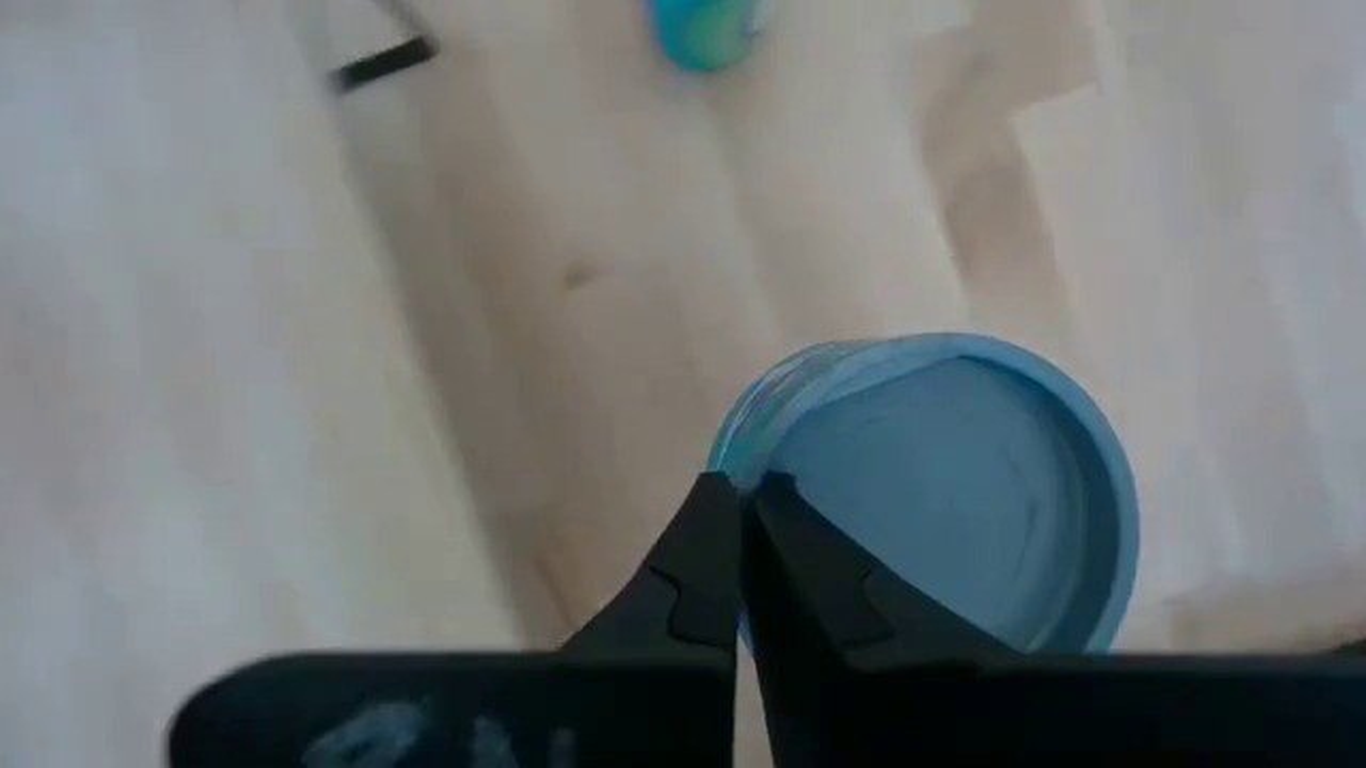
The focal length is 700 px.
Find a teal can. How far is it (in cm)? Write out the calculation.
Position in the image: (722, 45)
Edges: (658, 36), (756, 36)
Span in pixels = 756 - 658 = 98 px
Physical span ≈ 4.8 cm
Distance from the camera = focal length · physical span / span in pixels = 700 · 4.8 / 98 = 34.3 cm
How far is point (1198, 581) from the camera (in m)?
0.353
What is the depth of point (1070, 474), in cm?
12.4
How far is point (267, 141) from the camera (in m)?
0.207
